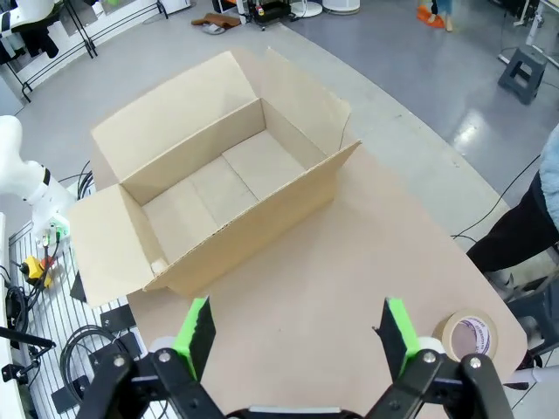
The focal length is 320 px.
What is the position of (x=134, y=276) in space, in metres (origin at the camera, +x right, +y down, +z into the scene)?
(-0.230, 0.092, 0.454)

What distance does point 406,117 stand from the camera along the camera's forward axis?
6.129 ft

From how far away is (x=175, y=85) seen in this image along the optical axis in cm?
57.4

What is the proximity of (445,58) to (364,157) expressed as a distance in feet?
7.59

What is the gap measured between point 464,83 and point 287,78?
7.257ft

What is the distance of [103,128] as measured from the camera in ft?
1.77

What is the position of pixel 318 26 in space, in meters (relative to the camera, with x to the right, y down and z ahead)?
(0.361, -1.798, 2.539)

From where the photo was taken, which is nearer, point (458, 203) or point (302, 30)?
point (458, 203)

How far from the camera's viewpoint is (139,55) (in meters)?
2.68

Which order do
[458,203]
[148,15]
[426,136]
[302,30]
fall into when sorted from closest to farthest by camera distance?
[458,203] → [426,136] → [302,30] → [148,15]

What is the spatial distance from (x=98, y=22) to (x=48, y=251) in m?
3.52

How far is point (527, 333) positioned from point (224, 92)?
1.60 m

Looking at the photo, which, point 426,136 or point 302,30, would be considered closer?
point 426,136

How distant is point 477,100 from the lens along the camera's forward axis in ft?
6.25

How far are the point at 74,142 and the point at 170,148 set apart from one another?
2181mm

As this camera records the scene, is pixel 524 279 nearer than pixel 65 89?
Yes

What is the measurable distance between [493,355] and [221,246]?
473mm

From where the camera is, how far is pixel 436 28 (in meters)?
2.44

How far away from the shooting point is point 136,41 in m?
2.89

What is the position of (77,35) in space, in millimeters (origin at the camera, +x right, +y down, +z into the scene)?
(-2444, -2208, 2731)

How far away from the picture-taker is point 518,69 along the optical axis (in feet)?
6.02

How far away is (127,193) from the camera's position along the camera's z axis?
59.0 centimetres

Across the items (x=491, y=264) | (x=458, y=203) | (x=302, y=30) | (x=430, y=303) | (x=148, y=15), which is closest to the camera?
(x=430, y=303)
